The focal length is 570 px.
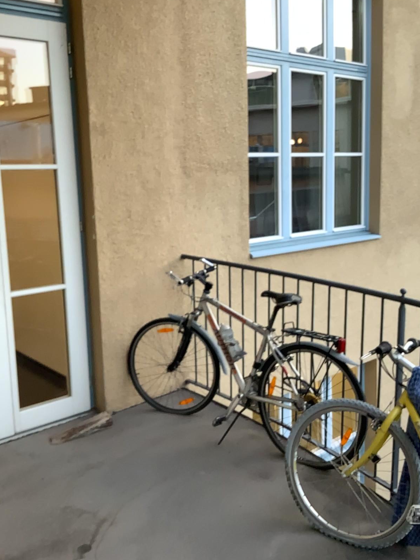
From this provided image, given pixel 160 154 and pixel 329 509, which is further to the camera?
pixel 160 154

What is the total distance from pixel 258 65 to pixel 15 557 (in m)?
3.93

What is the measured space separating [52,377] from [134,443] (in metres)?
1.12

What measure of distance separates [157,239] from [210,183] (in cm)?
64

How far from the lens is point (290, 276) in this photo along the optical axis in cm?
318

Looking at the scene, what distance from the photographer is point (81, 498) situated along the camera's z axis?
2.93 meters

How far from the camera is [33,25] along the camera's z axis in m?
3.42

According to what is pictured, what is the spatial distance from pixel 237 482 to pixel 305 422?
0.57m

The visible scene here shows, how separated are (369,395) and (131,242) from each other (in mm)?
1991

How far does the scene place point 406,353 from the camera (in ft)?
8.60

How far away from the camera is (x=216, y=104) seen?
424 cm

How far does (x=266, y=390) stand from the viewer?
11.7ft

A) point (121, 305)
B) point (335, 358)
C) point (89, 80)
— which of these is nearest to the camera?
point (335, 358)

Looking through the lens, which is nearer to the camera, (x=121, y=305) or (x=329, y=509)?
(x=329, y=509)

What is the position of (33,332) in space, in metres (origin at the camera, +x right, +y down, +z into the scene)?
(-1.40, 0.41, 4.52)

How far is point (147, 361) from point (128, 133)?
63.0 inches

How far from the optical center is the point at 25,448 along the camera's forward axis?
3.51m

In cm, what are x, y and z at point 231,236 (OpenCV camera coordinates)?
(17, -34, 447)

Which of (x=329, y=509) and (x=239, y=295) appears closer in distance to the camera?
(x=329, y=509)

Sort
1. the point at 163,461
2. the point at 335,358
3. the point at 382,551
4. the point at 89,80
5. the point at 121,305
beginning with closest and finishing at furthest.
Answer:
the point at 382,551
the point at 335,358
the point at 163,461
the point at 89,80
the point at 121,305

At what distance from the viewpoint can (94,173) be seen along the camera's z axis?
366cm

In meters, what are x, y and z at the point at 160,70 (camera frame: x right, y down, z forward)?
(-0.34, -1.46, 3.89)

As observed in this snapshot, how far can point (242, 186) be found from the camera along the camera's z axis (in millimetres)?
4446
